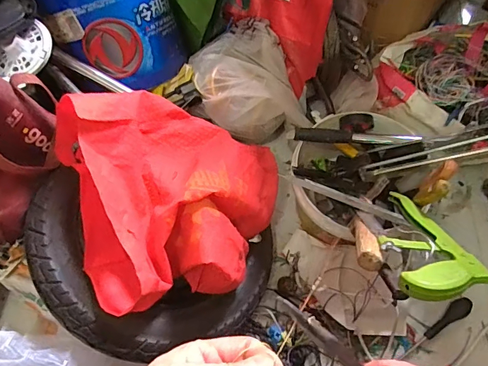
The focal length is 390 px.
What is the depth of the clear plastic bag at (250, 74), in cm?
80.8
